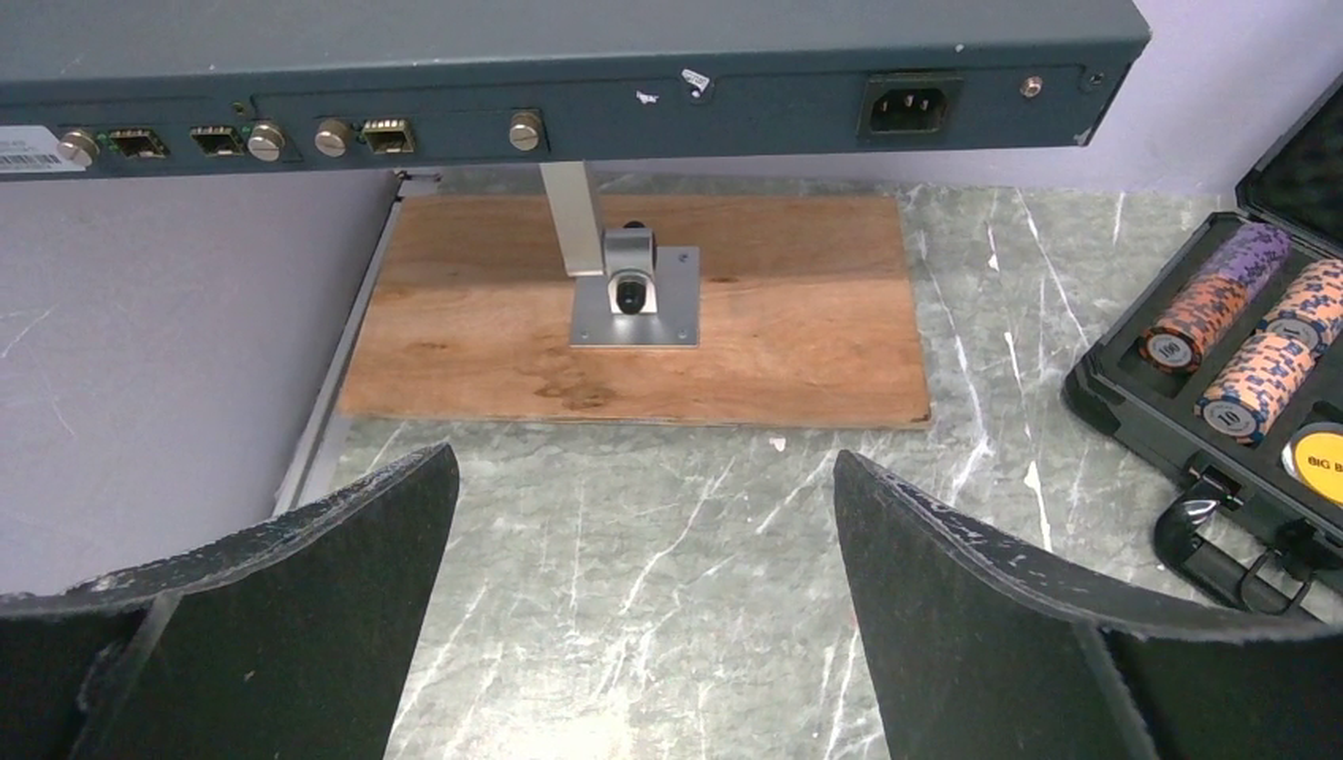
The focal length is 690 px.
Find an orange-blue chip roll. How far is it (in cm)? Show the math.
Pixel: (1247, 396)
Edge pixels: (1219, 433), (1293, 339)
Size in pixels = √((1293 - 1219)² + (433 - 339)²) = 120 px
Physical size ≈ 8.0 cm
Depth = focal length · physical size / size in pixels = 690 · 8.0 / 120 = 46.0 cm
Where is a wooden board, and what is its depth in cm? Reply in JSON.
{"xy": [803, 360], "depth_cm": 51.7}
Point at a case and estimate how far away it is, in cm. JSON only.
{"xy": [1131, 399], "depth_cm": 44.8}
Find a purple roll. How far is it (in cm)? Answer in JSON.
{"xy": [1247, 260], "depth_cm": 47.8}
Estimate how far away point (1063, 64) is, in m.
0.218
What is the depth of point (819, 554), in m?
0.455
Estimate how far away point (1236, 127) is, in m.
0.548
